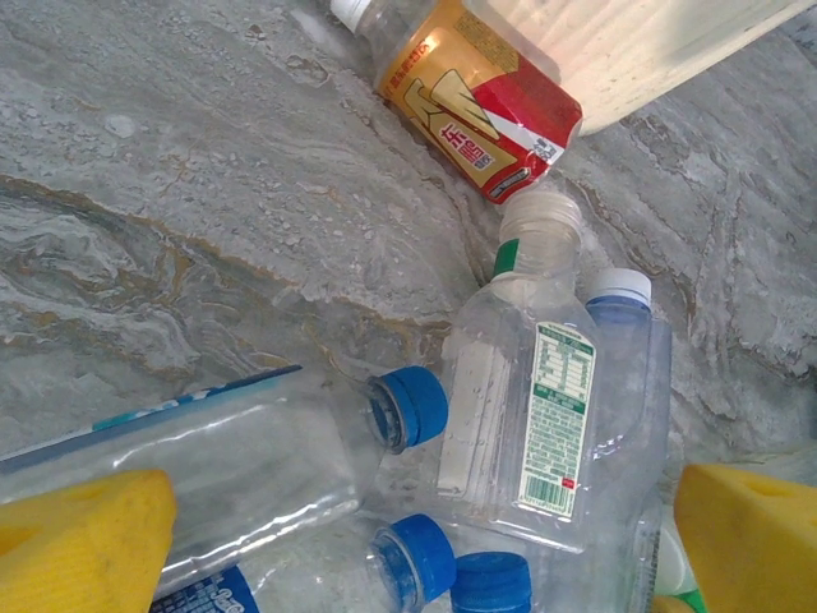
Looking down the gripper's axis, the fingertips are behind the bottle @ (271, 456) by 50 millimetres.
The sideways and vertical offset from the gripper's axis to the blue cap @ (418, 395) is 1 millimetre to the left and 40 millimetres down.
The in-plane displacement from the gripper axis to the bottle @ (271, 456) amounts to 46 millimetres left and 36 millimetres down.
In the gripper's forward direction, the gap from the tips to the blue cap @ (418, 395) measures 88 millimetres.
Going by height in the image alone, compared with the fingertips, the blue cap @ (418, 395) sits higher.
